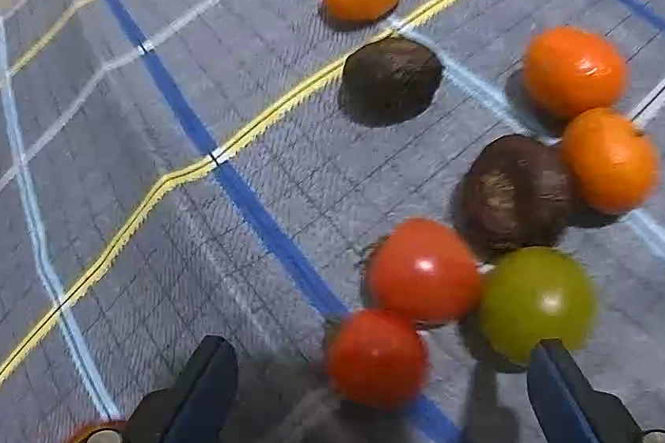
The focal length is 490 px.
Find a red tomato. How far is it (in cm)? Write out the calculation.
Location: (424, 273)
Endpoints: (407, 317), (447, 227)
Apparent size = sqrt((447 - 407)^2 + (317 - 227)^2) = 98 px
Physical size: about 3.0 cm
Depth = focal length * physical size / apparent size = 490 * 3.0 / 98 = 15.0 cm
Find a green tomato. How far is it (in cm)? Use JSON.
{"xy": [538, 294], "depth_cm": 12.6}
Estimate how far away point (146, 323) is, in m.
0.17
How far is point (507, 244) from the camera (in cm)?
15.0
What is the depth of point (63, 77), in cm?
25.1
